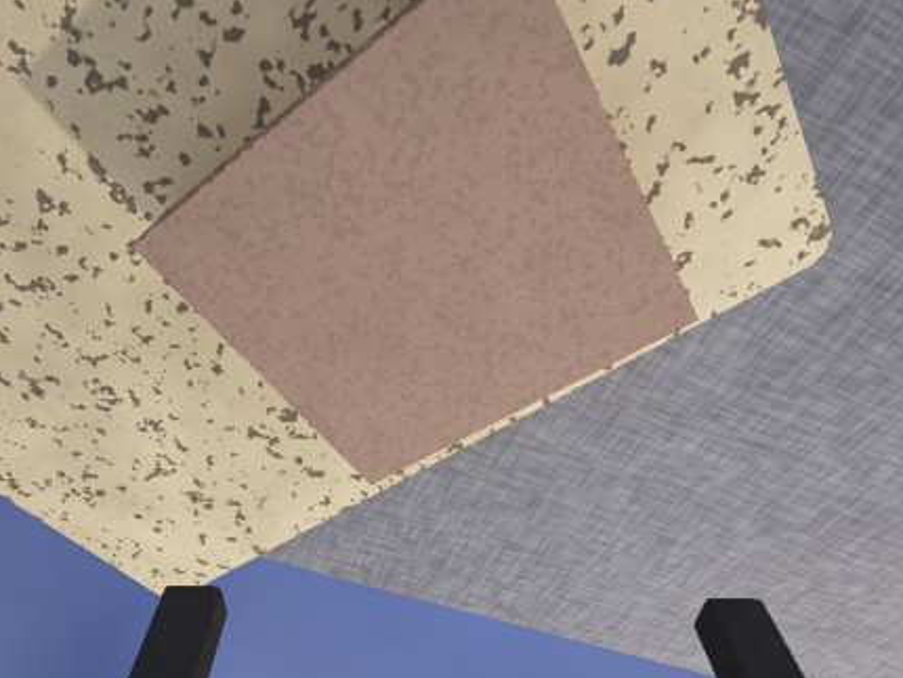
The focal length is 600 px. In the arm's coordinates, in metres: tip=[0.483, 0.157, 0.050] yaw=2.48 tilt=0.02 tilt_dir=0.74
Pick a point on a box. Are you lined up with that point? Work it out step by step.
Box: pixel (431, 225)
Where the gripper would land: (437, 254)
Offset right in the picture ≈ -0.002 m
Offset up in the picture ≈ 0.010 m
Picture right, in the arm's axes = (cos(yaw), sin(yaw)) = (cos(2.48), sin(2.48)) = (-0.789, 0.614)
Picture up, in the arm's axes = (-sin(yaw), cos(yaw)) = (-0.614, -0.789)
Move = offset right · picture right + offset up · picture up = -0.002 · (-0.789, 0.614) + 0.010 · (-0.614, -0.789) = (-0.005, -0.009) m
New position = tip + move = (0.483, 0.157) + (-0.005, -0.009) = (0.478, 0.148) m
Distance to move = √((-0.005)² + (-0.009)²) = 0.010 m
Lined up (within 0.02 m)? 0.010 < 0.02, so yes
